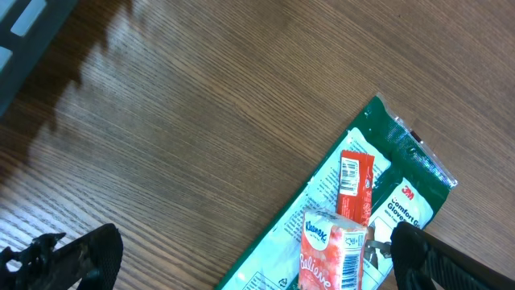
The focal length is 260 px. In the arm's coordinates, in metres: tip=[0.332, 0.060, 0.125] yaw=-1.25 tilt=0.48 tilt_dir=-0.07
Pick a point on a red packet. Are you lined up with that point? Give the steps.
Red packet: at (356, 176)
Where the gripper would land: (225, 181)
Error right in the image ~ 0.115 m
Error up in the image ~ 0.006 m
Image right, in the arm's axes = (cos(yaw), sin(yaw)) = (cos(-1.25), sin(-1.25)) = (0.315, -0.949)
Image up, in the arm's axes = (-sin(yaw), cos(yaw)) = (0.949, 0.315)
Move = error right * image right + error up * image up = 0.115 * (0.315, -0.949) + 0.006 * (0.949, 0.315) = (0.042, -0.107) m
New position = tip + move = (0.332, 0.060) + (0.042, -0.107) = (0.374, -0.047) m
Length of the move = sqrt(0.042**2 + (-0.107)**2) = 0.115 m
Lined up (within 0.02 m)? 0.115 >= 0.02, so no
